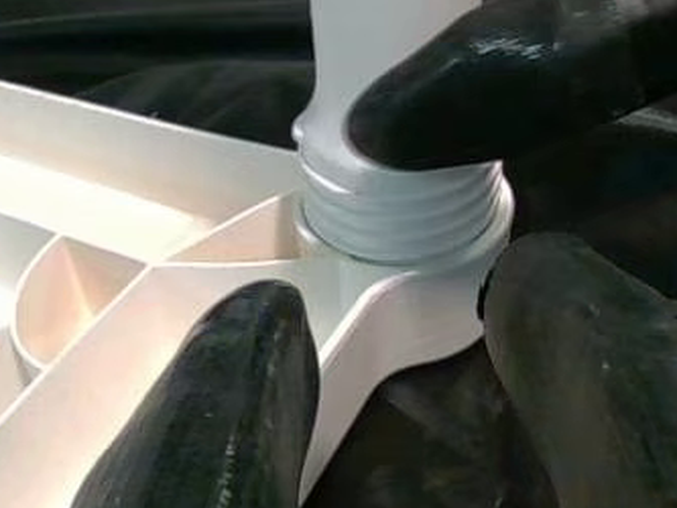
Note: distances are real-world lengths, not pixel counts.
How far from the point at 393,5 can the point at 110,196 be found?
0.122 m

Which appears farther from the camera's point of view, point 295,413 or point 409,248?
point 409,248

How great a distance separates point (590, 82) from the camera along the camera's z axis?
13.5 cm

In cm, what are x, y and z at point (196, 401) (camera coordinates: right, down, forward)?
(-1.2, 1.2, 7.0)

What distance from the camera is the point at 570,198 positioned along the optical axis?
226mm

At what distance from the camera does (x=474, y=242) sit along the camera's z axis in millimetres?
181

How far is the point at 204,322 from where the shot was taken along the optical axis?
0.088 meters

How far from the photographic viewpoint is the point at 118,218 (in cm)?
23.2

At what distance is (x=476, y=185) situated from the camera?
171mm

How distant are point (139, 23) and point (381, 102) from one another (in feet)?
0.614

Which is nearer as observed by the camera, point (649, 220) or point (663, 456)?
point (663, 456)

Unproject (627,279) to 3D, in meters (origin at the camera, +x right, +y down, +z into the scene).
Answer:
(0.030, 0.003, 0.085)

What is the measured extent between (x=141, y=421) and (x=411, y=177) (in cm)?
10.5

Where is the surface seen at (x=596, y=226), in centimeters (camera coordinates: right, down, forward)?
(6.8, -0.7, 21.8)

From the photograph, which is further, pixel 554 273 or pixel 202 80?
pixel 202 80

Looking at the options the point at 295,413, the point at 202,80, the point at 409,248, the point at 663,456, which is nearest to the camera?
the point at 663,456

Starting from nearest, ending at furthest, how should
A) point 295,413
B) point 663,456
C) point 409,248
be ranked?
point 663,456 < point 295,413 < point 409,248

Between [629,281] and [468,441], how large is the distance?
0.102 metres

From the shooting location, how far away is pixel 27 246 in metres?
0.203

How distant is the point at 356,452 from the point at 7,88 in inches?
5.81

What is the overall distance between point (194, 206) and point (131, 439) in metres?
0.164

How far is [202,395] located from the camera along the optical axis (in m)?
0.071

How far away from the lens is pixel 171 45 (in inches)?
11.91
